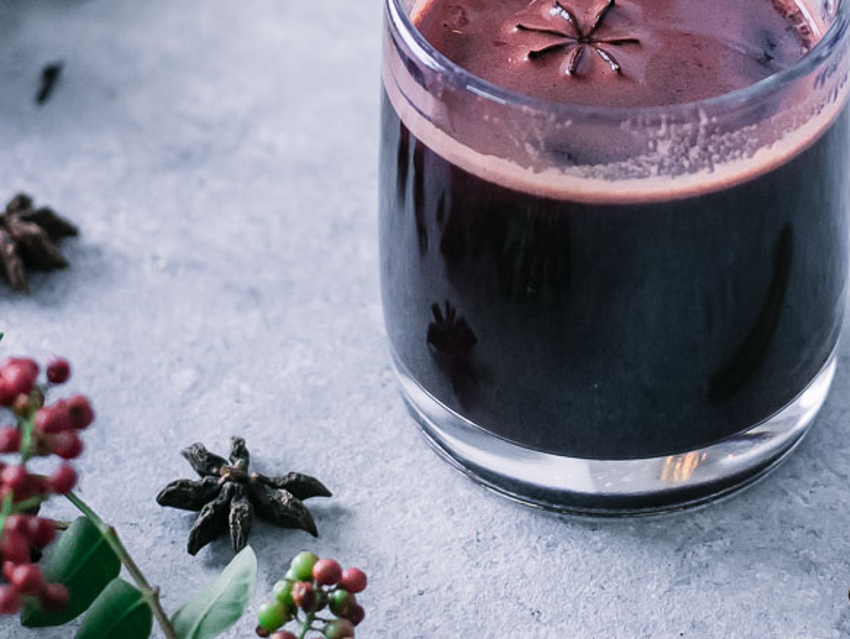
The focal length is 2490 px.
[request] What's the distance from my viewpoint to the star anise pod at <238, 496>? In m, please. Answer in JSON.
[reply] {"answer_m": 0.44}
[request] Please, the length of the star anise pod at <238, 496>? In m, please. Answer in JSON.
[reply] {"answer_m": 0.03}
